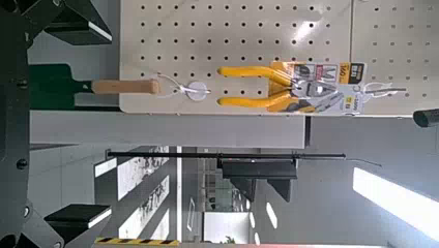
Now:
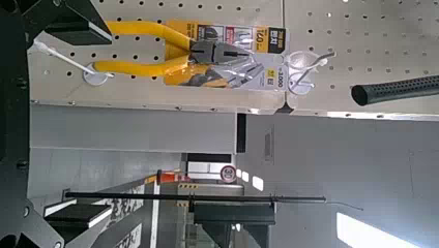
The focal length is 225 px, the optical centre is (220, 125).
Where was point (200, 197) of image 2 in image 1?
[226, 155]
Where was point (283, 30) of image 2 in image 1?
[362, 65]
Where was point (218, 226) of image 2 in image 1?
[245, 181]
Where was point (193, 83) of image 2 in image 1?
[289, 109]
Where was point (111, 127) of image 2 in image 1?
[205, 130]
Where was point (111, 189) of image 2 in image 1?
[141, 148]
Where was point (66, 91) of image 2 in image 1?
[174, 105]
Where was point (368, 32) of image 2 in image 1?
[429, 41]
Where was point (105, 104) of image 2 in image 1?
[202, 114]
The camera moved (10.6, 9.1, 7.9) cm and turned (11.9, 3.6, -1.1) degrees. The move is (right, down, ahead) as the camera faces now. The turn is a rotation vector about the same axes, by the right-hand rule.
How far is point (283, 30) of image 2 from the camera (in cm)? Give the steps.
Match in image 1: (362, 65)
Lens distortion: small
Without the rotation = (362, 65) rotated by (-11.9, -3.6, 1.1) degrees = (340, 117)
Shift in y = 117 − 30 = 87 px
Pixels from centre = 117 − 125 = -8 px
Depth = (focal length × move down − pixels from centre × move ahead) ÷ shift = (225 × 9.1 − (-8) × 7.9) ÷ 87 = (2047.5 − (-63.2)) ÷ 87 = 2110.7 ÷ 87 = 24.3 cm
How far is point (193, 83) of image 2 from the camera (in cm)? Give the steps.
Match in image 1: (289, 109)
Lens distortion: small
Without the rotation = (289, 109) rotated by (-11.9, -3.6, 1.1) degrees = (274, 157)
Shift in x = 274 − 193 = 81 px
Pixels from centre = 274 − 220 = 54 px
Depth = (focal length × move right − pixels from centre × move ahead) ÷ shift = (225 × 10.6 − 54 × 7.9) ÷ 81 = (2385 − 426.6) ÷ 81 = 1958.4 ÷ 81 = 24.2 cm
